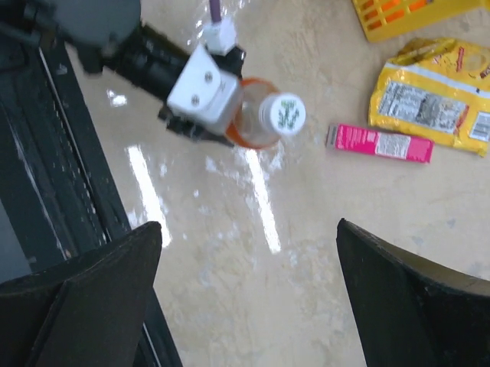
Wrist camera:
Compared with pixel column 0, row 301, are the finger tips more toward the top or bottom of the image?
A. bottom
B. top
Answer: B
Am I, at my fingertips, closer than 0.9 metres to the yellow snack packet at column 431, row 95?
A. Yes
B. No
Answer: A
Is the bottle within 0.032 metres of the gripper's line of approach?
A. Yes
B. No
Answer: A
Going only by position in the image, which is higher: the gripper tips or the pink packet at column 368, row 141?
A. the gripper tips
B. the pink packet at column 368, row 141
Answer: B
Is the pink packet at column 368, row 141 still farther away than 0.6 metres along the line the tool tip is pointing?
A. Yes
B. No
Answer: B
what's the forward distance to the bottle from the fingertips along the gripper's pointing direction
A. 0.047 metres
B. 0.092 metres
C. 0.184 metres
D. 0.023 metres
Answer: B
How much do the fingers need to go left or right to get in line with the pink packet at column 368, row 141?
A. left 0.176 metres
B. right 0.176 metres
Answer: B
